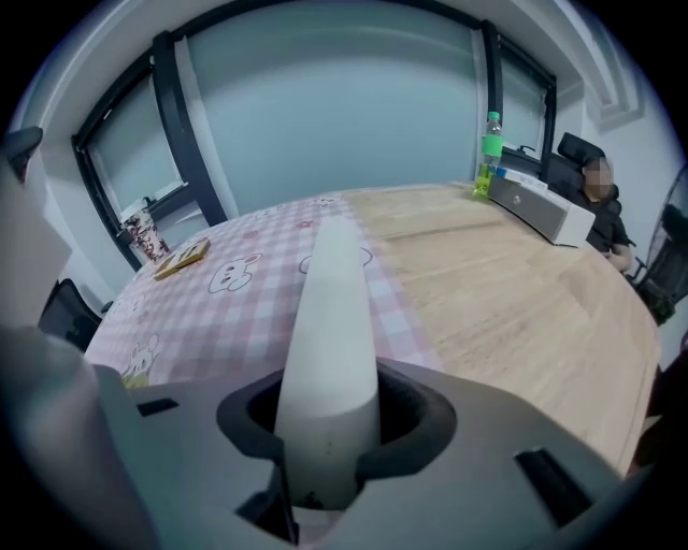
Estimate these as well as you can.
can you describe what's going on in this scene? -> it's a fisheye view of a wooden table partly covered by a pink checked cloth with cartoon animals on it, with a few items around the edges. a long white piece sticks out from the gripper in the foreground. someone in dark clothes is sitting off to the right, and there are big frosted windows behind the table.
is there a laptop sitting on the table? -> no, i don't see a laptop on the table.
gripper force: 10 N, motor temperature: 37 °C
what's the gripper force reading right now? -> the gripper force is 10 N.
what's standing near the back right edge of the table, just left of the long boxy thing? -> a clear bottle with a green label
Report the point-to-point distance between the pink checked cloth at pixel (242, 306) and the spot at pixel (377, 211). -> Going straight from the pink checked cloth at pixel (242, 306) to the spot at pixel (377, 211) covers 28.3 centimetres.
Which has the larger distance to the camera, the spot at pixel (249, 317) or the spot at pixel (369, 196)? -> Comparing the spot at pixel (369, 196) and the spot at pixel (249, 317), the more distant object is the spot at pixel (369, 196).
Please report the distance between the lens and the pink checked cloth at pixel (242, 306). -> The pink checked cloth at pixel (242, 306) sits 16.7 centimetres from the camera.
Does the gap between the lens and the spot at pixel (353, 218) exceed 60 centimetres? Reply YES or NO. -> NO
